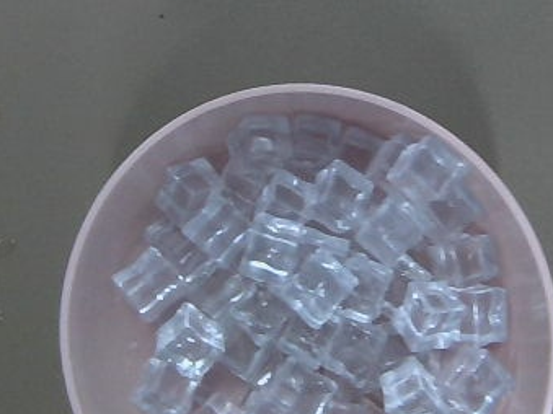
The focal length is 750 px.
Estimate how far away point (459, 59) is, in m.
0.386
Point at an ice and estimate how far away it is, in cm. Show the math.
Location: (190, 341)
Edges: (165, 323), (214, 359)
Apparent size = √((214 - 165)² + (359 - 323)²) = 61 px
True size ≈ 2.7 cm
Depth = focal length · true size / apparent size = 750 · 2.7 / 61 = 33.2 cm
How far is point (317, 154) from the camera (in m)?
0.336
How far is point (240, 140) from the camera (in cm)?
33.8
